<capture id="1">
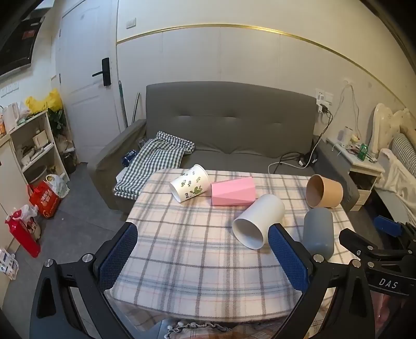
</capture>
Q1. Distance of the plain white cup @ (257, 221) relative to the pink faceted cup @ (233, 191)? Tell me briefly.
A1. Straight line: 10.3 cm.

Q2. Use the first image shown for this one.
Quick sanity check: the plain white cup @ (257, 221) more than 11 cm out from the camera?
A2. yep

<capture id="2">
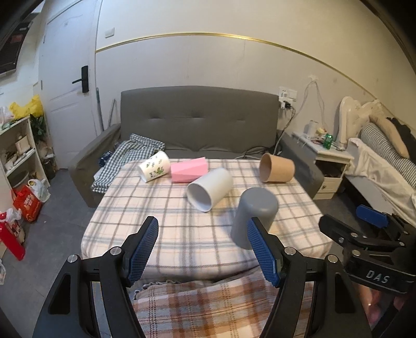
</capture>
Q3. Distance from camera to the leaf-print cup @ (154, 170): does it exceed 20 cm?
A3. yep

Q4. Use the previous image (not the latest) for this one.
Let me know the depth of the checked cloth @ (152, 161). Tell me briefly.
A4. Estimated at 82.2 cm.

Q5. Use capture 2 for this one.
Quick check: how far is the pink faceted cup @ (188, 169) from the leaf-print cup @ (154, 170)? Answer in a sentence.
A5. My estimate is 9.3 cm.

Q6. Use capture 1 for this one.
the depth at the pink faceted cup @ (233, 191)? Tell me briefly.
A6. Close to 33.7 cm.

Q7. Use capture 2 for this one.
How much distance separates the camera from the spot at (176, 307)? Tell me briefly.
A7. 15.2 cm from the camera.

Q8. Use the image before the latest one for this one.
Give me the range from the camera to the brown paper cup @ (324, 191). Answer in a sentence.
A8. The depth is 30.0 cm.

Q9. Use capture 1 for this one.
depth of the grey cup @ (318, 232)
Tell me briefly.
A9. Close to 22.3 cm.

